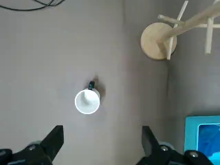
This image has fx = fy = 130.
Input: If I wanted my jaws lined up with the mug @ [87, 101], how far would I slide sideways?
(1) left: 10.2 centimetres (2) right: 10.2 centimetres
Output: 1
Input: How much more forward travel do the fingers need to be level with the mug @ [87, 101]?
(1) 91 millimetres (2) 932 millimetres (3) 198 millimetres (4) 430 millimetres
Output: 4
